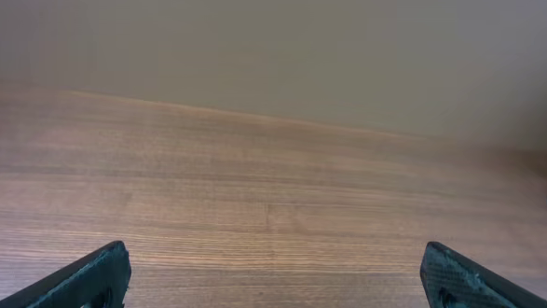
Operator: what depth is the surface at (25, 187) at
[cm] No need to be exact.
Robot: 34cm.
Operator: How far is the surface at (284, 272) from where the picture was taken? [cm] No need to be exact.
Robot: 30cm.
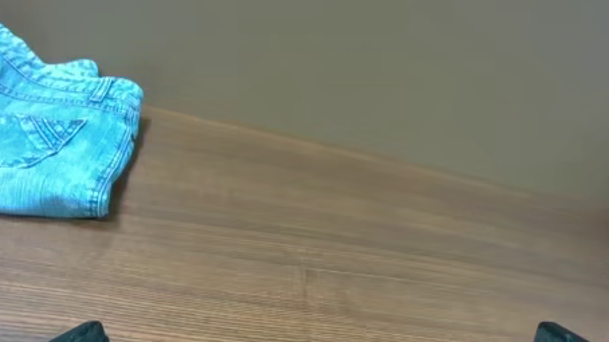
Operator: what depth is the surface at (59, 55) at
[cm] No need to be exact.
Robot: 56cm.
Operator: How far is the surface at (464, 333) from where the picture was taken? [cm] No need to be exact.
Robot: 37cm.
